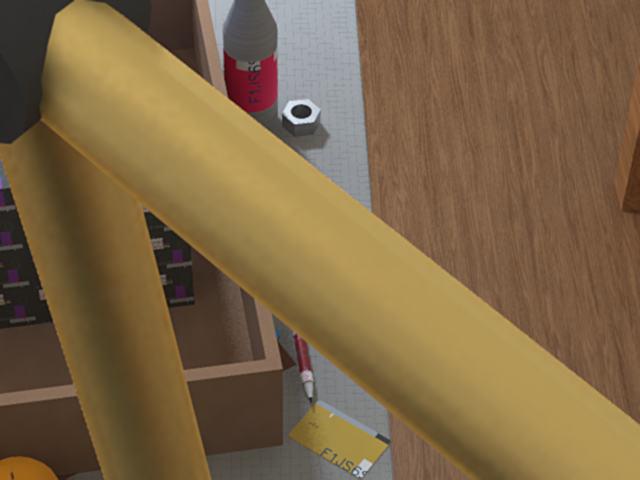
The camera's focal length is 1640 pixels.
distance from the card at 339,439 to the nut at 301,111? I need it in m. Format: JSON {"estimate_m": 0.46}
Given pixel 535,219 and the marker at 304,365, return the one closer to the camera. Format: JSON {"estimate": "marker at 304,365"}
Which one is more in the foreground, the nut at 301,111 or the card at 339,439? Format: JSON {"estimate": "card"}
